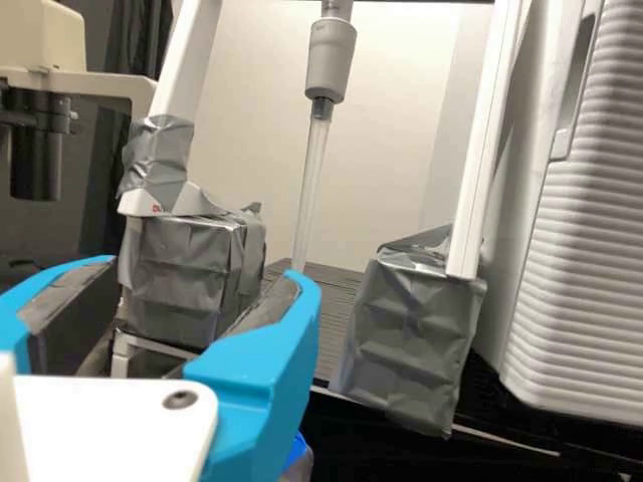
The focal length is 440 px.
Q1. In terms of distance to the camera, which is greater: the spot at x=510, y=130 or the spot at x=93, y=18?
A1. spot at x=93, y=18

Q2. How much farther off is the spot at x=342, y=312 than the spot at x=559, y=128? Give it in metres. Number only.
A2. 0.279

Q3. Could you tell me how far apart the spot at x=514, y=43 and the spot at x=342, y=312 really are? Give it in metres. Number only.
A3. 0.368

